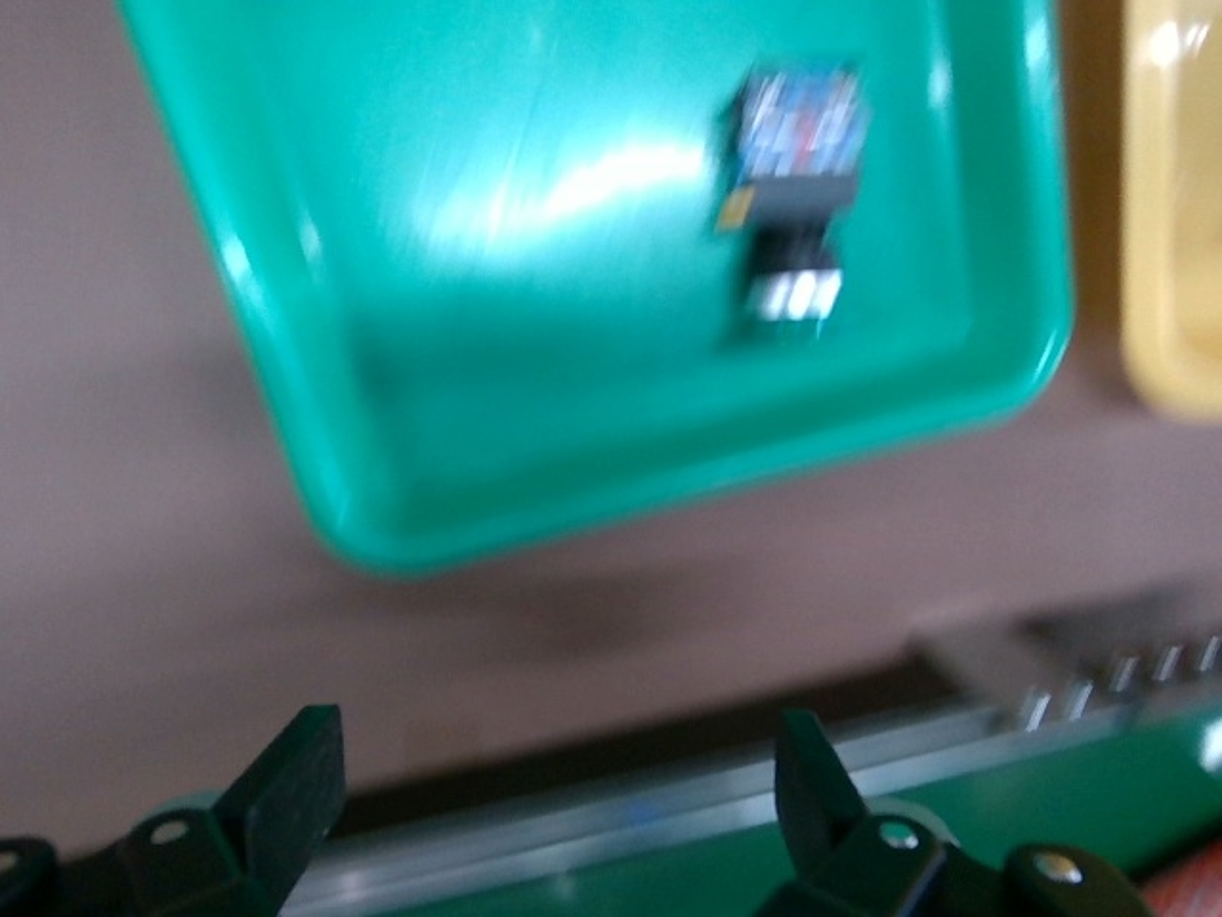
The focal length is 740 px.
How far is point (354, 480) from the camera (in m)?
0.24
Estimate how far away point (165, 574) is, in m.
0.26
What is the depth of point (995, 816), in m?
0.23
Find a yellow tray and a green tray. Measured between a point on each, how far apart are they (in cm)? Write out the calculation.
Yellow tray: pixel (1190, 104), depth ≈ 24.8 cm
Green tray: pixel (461, 195), depth ≈ 23.5 cm
Gap in the image plane ≈ 24.6 cm
Depth gap = 24.8 - 23.5 = 1.3 cm
Total distance = √(gap in the image plane² + depth gap²) = √(24.6² + 1.3²) = 24.6 cm
